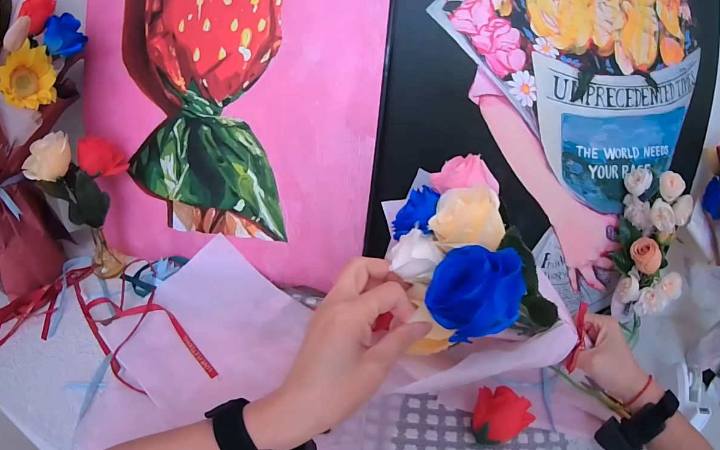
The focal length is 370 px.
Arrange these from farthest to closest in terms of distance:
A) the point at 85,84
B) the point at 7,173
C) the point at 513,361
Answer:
the point at 85,84 → the point at 7,173 → the point at 513,361

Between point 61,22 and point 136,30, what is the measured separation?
0.356 ft

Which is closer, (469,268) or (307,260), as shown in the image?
(469,268)

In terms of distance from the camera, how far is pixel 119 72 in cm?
39.1

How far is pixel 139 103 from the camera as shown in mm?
407

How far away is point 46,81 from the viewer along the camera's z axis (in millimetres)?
289

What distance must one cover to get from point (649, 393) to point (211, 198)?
1.804 ft

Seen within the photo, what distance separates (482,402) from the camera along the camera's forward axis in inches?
12.81

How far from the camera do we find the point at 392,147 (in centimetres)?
43.4

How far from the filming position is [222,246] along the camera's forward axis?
1.542ft

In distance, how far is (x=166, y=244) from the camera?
0.485 metres

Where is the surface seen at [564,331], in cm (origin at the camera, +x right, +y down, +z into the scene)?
(19.7, 10.1, 30.5)

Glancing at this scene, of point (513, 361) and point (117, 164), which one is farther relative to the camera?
point (117, 164)

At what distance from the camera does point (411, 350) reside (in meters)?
0.252

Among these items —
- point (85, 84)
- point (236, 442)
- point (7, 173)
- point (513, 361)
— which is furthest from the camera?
point (85, 84)

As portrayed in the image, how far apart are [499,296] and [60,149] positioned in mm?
474

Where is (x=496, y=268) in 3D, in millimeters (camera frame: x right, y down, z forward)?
(84, 26, 215)

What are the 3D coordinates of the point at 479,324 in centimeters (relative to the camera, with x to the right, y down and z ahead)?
(7.5, 6.1, 21.6)

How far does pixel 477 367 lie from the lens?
243mm

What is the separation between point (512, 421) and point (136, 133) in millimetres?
561

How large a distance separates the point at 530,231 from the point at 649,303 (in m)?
0.199

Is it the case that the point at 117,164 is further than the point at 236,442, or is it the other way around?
the point at 117,164

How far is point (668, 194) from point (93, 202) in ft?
2.373
